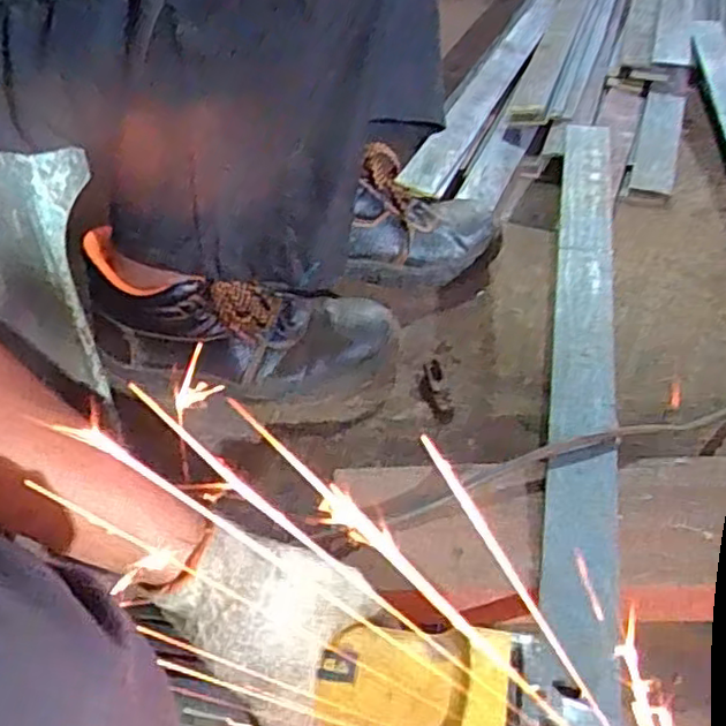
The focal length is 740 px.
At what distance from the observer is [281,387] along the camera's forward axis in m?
0.64

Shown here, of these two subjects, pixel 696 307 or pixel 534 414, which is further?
pixel 696 307

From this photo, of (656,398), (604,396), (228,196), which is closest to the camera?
(228,196)

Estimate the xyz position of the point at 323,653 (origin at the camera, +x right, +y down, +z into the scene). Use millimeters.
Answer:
(-20, 143, 365)

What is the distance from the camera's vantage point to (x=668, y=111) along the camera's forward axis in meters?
0.96

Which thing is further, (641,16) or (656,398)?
(641,16)

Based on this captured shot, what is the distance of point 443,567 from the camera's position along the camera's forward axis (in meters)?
0.48

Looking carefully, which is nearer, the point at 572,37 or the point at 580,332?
the point at 580,332

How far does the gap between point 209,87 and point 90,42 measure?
6.5 centimetres

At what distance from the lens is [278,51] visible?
14.29 inches

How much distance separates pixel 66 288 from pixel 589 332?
0.40m

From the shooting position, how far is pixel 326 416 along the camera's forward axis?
636mm

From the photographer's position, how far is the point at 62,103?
1.426 feet

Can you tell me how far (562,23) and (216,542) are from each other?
3.654ft

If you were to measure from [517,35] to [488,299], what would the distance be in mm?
585

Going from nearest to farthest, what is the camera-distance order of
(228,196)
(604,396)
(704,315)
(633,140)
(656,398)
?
(228,196), (604,396), (656,398), (704,315), (633,140)

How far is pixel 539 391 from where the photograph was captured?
2.088 ft

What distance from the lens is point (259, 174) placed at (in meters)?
0.45

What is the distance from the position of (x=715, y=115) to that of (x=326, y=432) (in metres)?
0.67

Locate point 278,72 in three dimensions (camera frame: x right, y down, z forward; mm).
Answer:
(-43, -148, 377)

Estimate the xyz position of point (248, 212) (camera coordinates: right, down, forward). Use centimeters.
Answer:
(-7.4, -9.7, 48.1)

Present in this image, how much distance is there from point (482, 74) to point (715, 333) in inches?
21.04

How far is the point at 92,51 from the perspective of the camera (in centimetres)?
39.3
